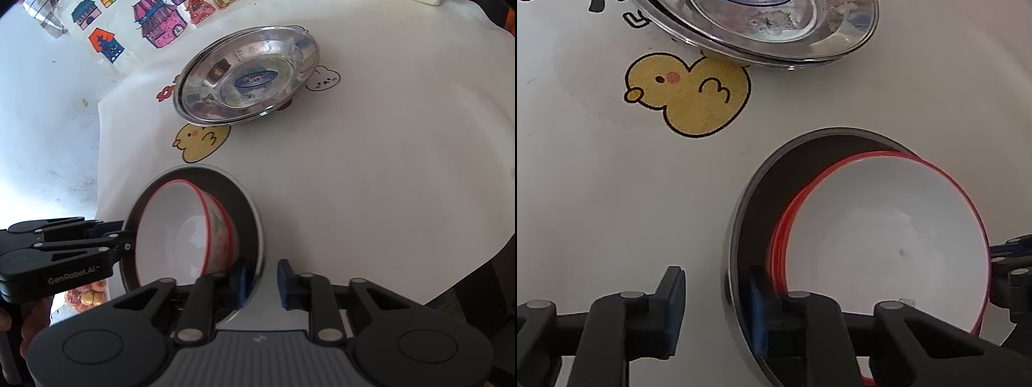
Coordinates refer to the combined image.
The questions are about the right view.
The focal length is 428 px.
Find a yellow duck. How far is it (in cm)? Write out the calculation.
Location: (689, 96)
Endpoints: (625, 89), (746, 103)
Size in the image = √((746 − 625)² + (103 − 89)²) = 122 px
True size ≈ 6.7 cm
Depth = focal length × true size / size in the image = 428 × 6.7 / 122 = 23.5 cm
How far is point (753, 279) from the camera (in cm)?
12.8
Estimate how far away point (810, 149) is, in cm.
16.5
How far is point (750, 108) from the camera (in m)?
0.236
